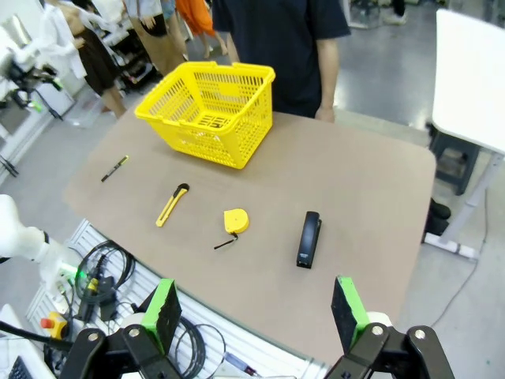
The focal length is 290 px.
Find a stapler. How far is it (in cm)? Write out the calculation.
Position in the image: (308, 239)
Endpoints: (303, 266), (315, 212)
Span in pixels = sqrt((315 - 303)^2 + (266 - 212)^2) = 55 px
Real span ≈ 11.8 cm
Depth = focal length * real span / span in pixels = 290 * 11.8 / 55 = 62.2 cm
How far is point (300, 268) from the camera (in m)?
0.60
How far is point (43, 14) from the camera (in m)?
1.40
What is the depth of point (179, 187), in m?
0.79
